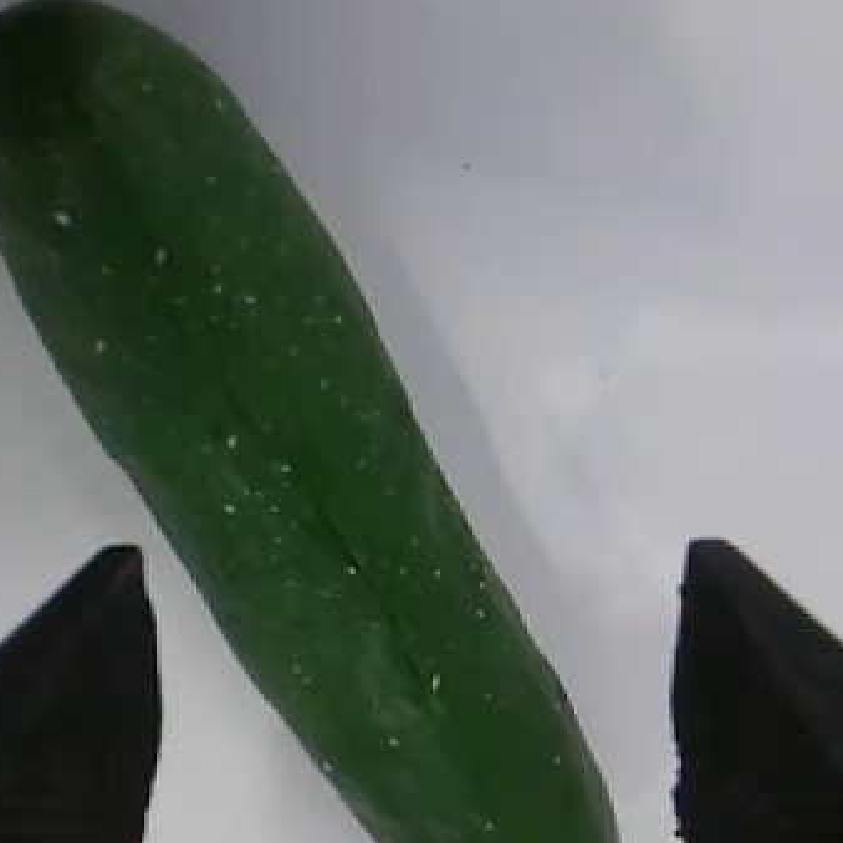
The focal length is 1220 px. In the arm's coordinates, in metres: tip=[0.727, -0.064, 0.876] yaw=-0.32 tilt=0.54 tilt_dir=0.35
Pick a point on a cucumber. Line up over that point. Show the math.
Cucumber: at (190, 297)
Going straight down, the gripper lands at: (255, 526)
Gap right in the picture ≈ -0.007 m
Gap up in the picture ≈ 0.031 m
Picture right, in the arm's axes = (cos(yaw), sin(yaw)) = (cos(-0.32), sin(-0.32)) = (0.949, -0.315)
Picture up, in the arm's axes = (-sin(yaw), cos(yaw)) = (0.315, 0.949)
Move = gap right × picture right + gap up × picture up = -0.007 × (0.949, -0.315) + 0.031 × (0.315, 0.949) = (0.003, 0.032) m
Target = tip + move = (0.727, -0.064) + (0.003, 0.032) = (0.730, -0.032) m
Distance to move = √(0.003² + 0.032²) = 0.032 m
Lined up before moving (within 0.02 m)? 0.032 ≥ 0.02, so no
